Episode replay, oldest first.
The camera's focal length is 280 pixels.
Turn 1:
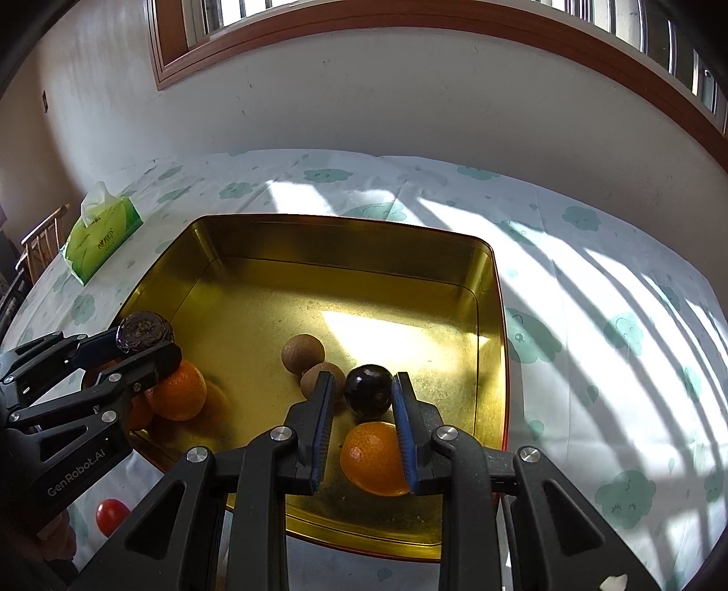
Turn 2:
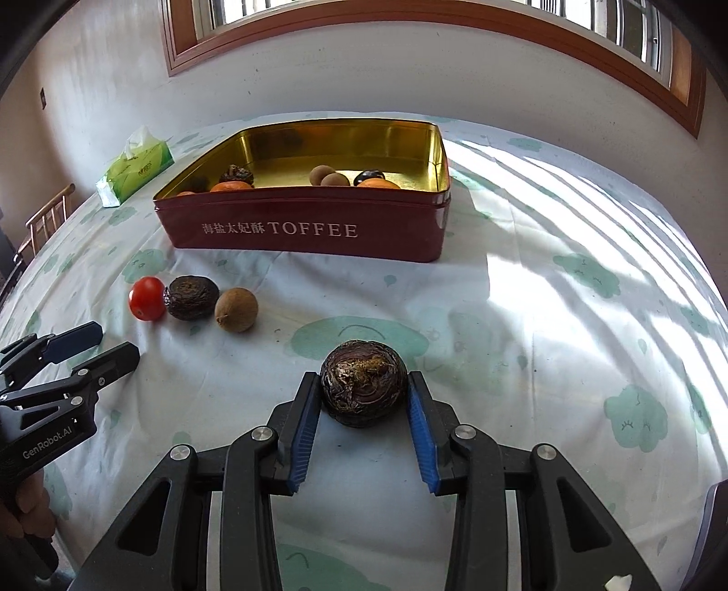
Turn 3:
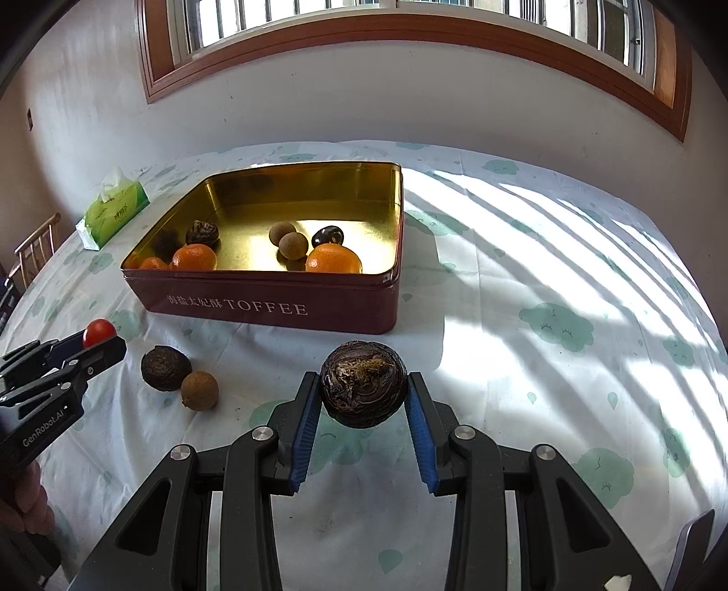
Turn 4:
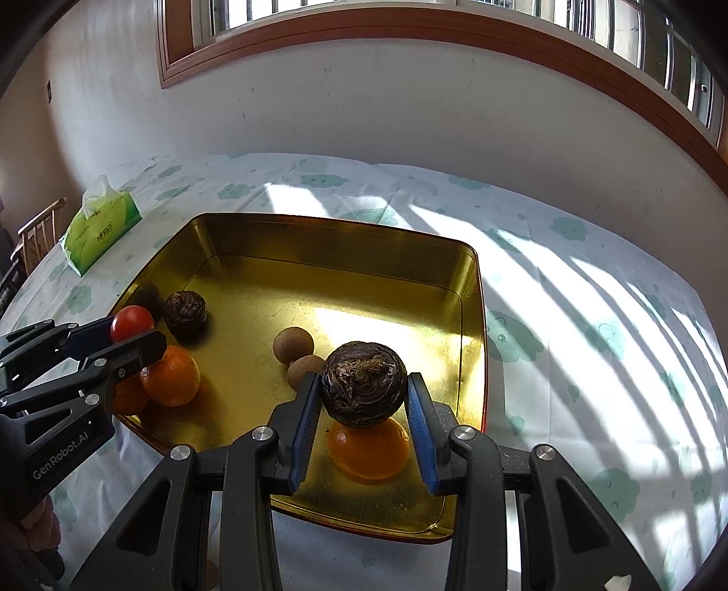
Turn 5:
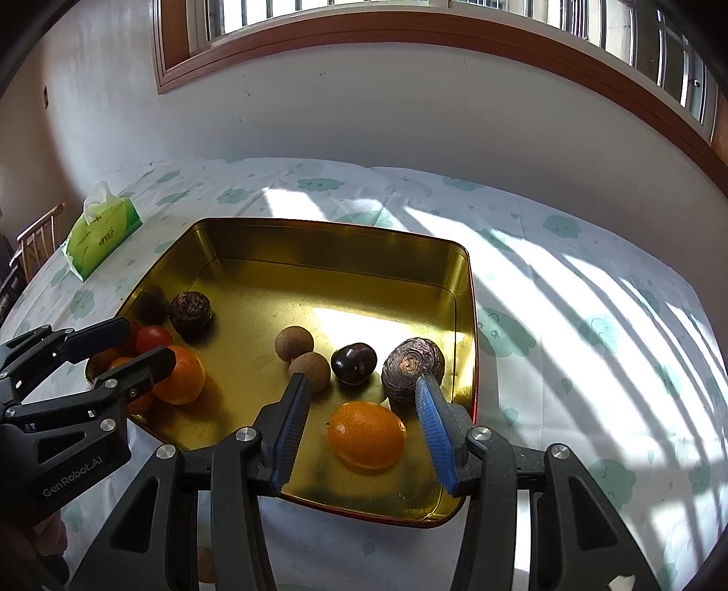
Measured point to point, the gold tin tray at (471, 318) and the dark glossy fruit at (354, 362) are 7.1 centimeters apart.
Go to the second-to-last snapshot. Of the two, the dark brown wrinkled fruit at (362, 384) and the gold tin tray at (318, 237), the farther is the gold tin tray.
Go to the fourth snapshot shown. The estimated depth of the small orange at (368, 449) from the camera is 11.5 centimeters.
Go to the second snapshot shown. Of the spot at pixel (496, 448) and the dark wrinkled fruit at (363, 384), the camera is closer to the spot at pixel (496, 448).
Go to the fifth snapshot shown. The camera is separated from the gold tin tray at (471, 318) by 14.9 centimeters.
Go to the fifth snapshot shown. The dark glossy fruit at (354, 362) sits 16.0 centimeters from the camera.
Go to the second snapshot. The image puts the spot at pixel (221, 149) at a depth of 24.9 centimeters.
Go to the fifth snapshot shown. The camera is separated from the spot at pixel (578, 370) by 17.2 centimeters.
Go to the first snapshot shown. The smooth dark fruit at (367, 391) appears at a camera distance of 13.4 centimeters.
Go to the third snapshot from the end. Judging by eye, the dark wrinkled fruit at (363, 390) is 10.5 centimeters from the camera.
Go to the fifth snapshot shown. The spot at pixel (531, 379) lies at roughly 17.1 centimeters from the camera.
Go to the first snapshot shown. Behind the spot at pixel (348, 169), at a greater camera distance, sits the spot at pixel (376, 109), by 7.6 centimeters.
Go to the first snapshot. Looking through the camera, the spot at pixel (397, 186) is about 30.5 centimeters away.
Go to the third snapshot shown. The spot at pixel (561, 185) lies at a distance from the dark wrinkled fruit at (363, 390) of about 47.7 centimeters.
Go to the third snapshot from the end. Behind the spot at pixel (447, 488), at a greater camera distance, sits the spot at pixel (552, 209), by 23.6 centimeters.
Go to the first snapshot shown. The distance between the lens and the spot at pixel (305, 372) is 14.8 centimeters.
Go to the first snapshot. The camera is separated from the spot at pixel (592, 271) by 21.5 centimeters.
